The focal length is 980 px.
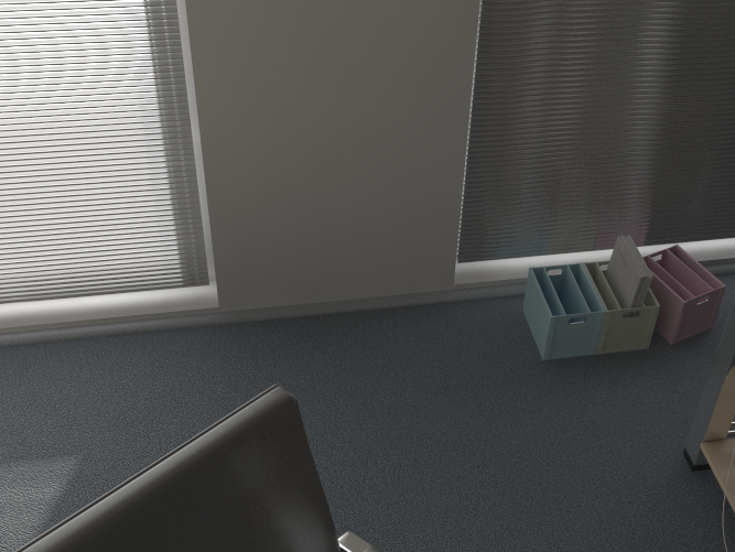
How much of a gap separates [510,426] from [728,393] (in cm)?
66

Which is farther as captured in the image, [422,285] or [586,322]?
[422,285]

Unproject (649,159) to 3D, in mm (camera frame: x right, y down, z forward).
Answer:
(951, -394, 3236)

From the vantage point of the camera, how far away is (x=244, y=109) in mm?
2805

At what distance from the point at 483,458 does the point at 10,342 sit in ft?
5.08

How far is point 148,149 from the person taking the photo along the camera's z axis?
2.92m

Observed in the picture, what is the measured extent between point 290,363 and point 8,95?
1154 millimetres

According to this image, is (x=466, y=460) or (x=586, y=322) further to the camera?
(x=586, y=322)

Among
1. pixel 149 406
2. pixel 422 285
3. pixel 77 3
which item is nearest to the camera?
pixel 77 3

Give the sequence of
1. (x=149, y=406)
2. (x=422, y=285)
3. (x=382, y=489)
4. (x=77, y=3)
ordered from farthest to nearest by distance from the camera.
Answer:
(x=422, y=285) → (x=149, y=406) → (x=382, y=489) → (x=77, y=3)

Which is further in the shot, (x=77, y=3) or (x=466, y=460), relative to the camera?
(x=466, y=460)

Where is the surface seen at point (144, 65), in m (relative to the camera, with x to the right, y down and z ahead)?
(-0.62, -0.59, 2.74)

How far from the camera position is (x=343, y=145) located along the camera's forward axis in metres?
2.94

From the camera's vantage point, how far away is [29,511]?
2732 millimetres

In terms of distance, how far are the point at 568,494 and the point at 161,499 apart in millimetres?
1563

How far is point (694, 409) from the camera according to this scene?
302 cm

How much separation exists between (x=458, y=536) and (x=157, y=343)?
1.19 meters

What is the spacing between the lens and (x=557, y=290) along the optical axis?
3320 mm

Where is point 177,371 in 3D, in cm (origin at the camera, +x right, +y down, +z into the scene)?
(-59, 30, 313)

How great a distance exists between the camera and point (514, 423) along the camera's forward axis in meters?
2.98

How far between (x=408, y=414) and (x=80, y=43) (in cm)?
142

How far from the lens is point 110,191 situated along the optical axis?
300cm

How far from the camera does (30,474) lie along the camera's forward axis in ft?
9.27
